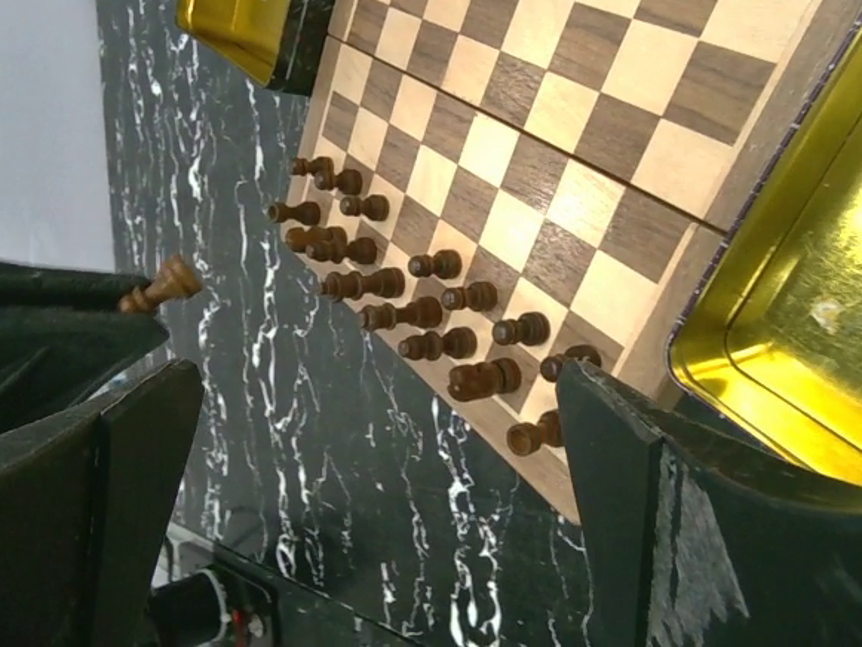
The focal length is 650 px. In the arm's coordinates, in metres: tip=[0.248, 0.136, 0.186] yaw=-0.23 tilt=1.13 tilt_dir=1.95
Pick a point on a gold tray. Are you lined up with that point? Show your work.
Gold tray: at (855, 343)
Where the gripper would land if lowered vertically: (707, 328)
Error right in the image ≈ 0.051 m
Error up in the image ≈ -0.001 m
Image right, in the arm's axes = (cos(yaw), sin(yaw)) = (cos(-0.23), sin(-0.23)) = (0.974, -0.228)
Image up, in the arm's axes = (-sin(yaw), cos(yaw)) = (0.228, 0.974)
Move = error right × image right + error up × image up = 0.051 × (0.974, -0.228) + (-0.001) × (0.228, 0.974) = (0.049, -0.013) m
Goal = tip + move = (0.248, 0.136) + (0.049, -0.013) = (0.297, 0.123) m
Length of the move = √(0.049² + (-0.013)²) = 0.051 m
Lined up (within 0.02 m)? 0.051 ≥ 0.02, so no
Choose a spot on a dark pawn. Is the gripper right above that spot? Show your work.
Dark pawn: at (527, 331)
Where the gripper would land if lowered vertically: (707, 328)
Error right in the image ≈ -0.066 m
Error up in the image ≈ -0.003 m
Image right, in the arm's axes = (cos(yaw), sin(yaw)) = (cos(-0.23), sin(-0.23)) = (0.974, -0.228)
Image up, in the arm's axes = (-sin(yaw), cos(yaw)) = (0.228, 0.974)
Move = error right × image right + error up × image up = -0.066 × (0.974, -0.228) + (-0.003) × (0.228, 0.974) = (-0.065, 0.012) m
Goal = tip + move = (0.248, 0.136) + (-0.065, 0.012) = (0.183, 0.148) m
Length of the move = √((-0.065)² + 0.012²) = 0.066 m
Lined up (within 0.02 m)? 0.066 ≥ 0.02, so no
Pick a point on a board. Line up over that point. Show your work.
Board: at (549, 76)
Where the gripper would land if lowered vertically: (707, 328)
Error right in the image ≈ -0.061 m
Error up in the image ≈ 0.110 m
Image right, in the arm's axes = (cos(yaw), sin(yaw)) = (cos(-0.23), sin(-0.23)) = (0.974, -0.228)
Image up, in the arm's axes = (-sin(yaw), cos(yaw)) = (0.228, 0.974)
Move = error right × image right + error up × image up = -0.061 × (0.974, -0.228) + 0.110 × (0.228, 0.974) = (-0.034, 0.121) m
Goal = tip + move = (0.248, 0.136) + (-0.034, 0.121) = (0.214, 0.257) m
Length of the move = √((-0.034)² + 0.121²) = 0.126 m
Lined up before the move (within 0.02 m)? 0.126 ≥ 0.02, so no
